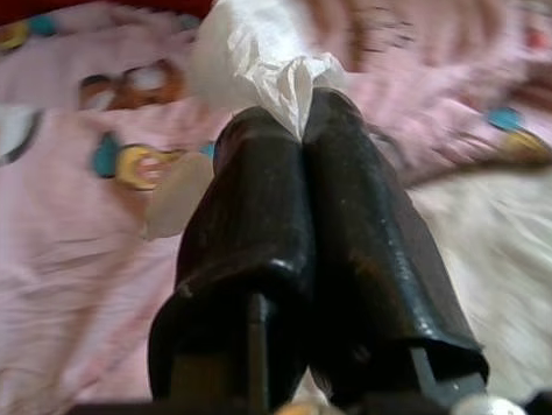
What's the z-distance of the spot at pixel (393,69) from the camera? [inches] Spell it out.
twenty-three inches
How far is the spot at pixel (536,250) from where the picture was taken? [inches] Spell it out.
eighteen inches
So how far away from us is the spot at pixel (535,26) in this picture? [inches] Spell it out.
twenty-six inches
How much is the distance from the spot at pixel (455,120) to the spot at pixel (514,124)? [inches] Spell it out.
three inches
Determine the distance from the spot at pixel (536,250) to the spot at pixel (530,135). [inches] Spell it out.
five inches
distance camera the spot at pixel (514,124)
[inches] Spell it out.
twenty inches
